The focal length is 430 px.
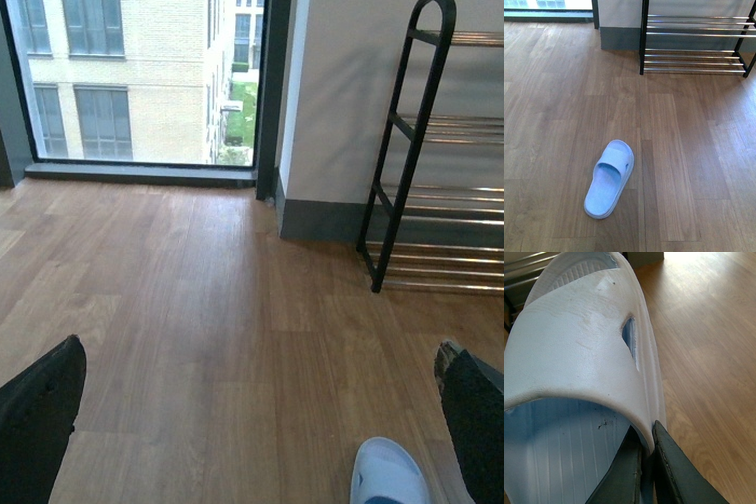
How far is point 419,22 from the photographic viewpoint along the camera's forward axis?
89.3 cm

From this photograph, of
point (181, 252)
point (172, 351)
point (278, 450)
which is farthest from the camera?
point (181, 252)

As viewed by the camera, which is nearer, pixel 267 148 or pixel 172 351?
pixel 172 351

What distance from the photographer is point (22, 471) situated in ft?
0.23

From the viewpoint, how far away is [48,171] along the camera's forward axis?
1472 millimetres

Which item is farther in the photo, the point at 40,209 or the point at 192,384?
the point at 40,209

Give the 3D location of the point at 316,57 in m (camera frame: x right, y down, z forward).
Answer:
(0.138, -0.421, 0.947)

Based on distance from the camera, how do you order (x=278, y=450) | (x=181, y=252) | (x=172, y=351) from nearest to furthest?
(x=278, y=450) → (x=172, y=351) → (x=181, y=252)

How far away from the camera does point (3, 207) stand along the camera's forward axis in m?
1.25

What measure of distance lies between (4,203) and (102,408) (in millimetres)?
891

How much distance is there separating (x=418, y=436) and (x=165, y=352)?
0.44 metres

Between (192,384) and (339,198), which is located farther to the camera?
(339,198)

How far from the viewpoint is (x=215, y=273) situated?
100.7 centimetres

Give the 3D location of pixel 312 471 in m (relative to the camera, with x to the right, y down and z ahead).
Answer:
(0.085, 0.311, 0.611)

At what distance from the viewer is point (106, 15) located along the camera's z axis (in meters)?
1.35

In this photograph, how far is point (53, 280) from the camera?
94.4 cm

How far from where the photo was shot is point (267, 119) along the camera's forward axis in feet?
4.18

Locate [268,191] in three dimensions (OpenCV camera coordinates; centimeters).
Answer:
(4.9, -19.1, 137.7)

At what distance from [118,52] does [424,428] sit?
138.1 centimetres

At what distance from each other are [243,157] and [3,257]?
0.89 meters

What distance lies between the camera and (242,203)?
133.9cm

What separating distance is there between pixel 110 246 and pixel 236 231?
13.40 inches

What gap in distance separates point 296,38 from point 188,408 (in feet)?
2.85
